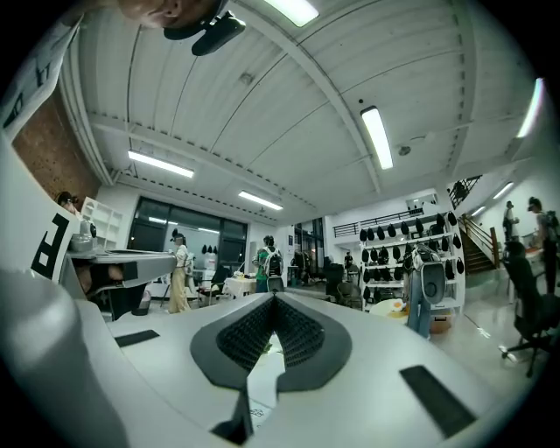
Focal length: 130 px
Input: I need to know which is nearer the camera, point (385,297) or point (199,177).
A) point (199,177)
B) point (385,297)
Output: B
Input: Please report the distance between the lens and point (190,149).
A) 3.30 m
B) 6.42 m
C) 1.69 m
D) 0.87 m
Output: C
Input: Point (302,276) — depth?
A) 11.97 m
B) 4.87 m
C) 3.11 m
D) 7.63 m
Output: B
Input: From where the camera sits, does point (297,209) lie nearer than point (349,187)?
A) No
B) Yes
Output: A
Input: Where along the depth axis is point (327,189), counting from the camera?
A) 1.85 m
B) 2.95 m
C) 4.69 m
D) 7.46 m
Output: B
